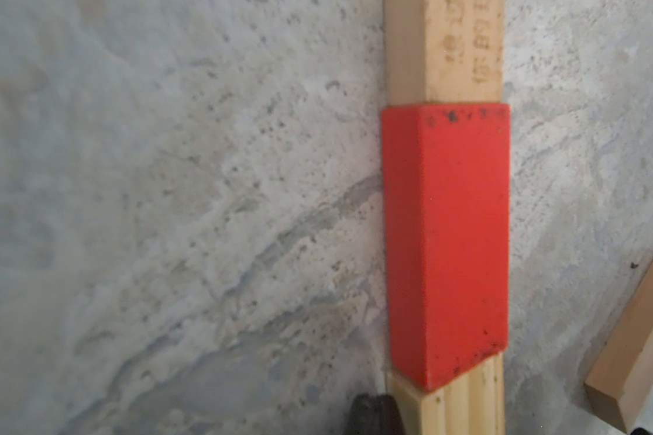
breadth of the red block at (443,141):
3 cm
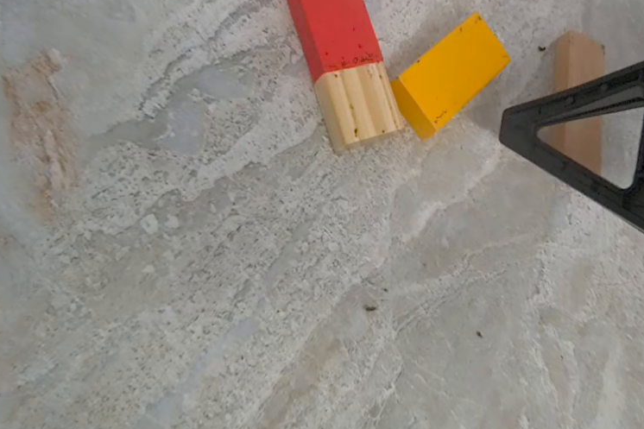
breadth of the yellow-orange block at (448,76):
3 cm
